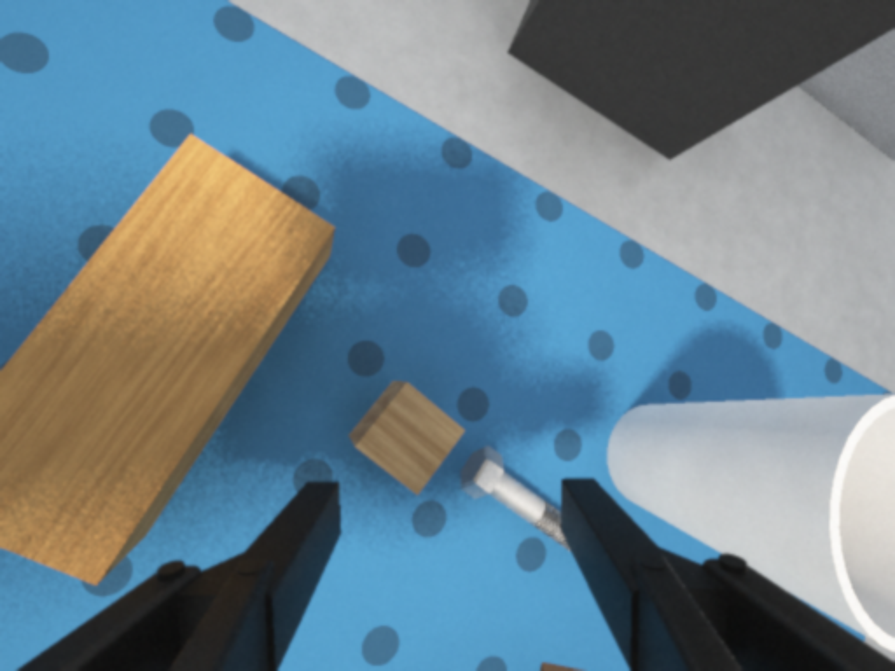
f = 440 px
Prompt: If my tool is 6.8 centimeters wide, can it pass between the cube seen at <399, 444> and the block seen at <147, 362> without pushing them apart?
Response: no

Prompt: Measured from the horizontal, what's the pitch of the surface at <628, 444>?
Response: 84 deg

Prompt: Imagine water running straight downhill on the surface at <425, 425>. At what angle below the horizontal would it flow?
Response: 0 deg

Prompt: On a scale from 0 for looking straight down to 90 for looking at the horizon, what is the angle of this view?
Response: 18 deg

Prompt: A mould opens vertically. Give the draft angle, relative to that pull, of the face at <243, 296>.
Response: 90 deg

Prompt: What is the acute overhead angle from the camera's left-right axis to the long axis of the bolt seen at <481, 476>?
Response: 36 deg

